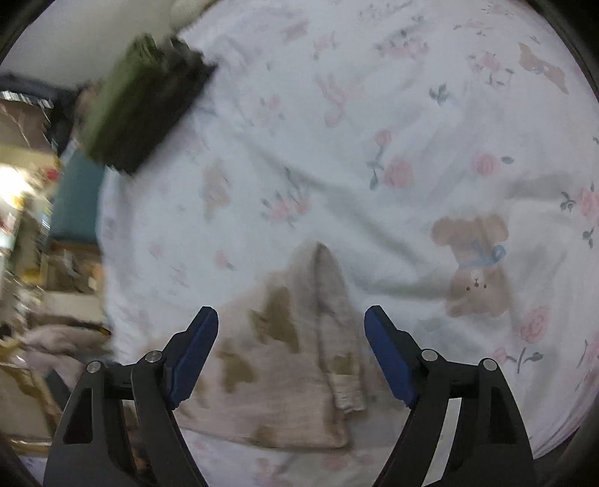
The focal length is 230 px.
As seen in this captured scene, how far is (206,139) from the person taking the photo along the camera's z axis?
28.1 centimetres

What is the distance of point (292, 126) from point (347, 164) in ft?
0.241

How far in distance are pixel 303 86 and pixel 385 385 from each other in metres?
0.271

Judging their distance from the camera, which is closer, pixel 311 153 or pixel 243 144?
pixel 311 153

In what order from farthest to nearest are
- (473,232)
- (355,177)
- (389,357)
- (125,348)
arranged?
(125,348) → (355,177) → (473,232) → (389,357)

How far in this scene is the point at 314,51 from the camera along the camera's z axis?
7.52 inches

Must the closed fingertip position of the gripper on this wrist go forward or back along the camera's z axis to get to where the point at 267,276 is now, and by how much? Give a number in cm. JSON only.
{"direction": "forward", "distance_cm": 6.1}

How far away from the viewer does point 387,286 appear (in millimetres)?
137

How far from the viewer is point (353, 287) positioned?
5.94 inches

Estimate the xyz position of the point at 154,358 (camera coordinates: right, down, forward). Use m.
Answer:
(-0.049, 0.040, 0.067)

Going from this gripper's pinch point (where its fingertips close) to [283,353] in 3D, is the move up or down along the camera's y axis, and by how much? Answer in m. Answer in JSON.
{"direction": "down", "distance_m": 0.044}

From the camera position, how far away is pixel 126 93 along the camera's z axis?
261 mm

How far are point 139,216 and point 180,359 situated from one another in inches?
16.22

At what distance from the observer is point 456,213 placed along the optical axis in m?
0.113

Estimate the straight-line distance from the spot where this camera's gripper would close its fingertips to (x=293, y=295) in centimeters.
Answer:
3.9

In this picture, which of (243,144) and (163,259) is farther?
(163,259)

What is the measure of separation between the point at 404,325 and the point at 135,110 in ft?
1.655

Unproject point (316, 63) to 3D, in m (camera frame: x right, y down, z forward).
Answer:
(0.028, -0.197, 0.187)

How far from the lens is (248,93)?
242 mm

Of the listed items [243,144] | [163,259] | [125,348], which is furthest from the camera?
[125,348]

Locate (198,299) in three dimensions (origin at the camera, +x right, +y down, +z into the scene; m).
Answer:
(-0.104, 0.056, 0.242)

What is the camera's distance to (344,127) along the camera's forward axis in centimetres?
16.4

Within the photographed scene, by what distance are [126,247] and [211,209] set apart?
0.963 ft

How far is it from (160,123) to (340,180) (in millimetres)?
395

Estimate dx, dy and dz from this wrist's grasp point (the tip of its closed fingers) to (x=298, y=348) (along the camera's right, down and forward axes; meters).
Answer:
(0.005, 0.038, 0.032)

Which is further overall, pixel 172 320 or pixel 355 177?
pixel 172 320

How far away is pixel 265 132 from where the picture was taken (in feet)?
0.701
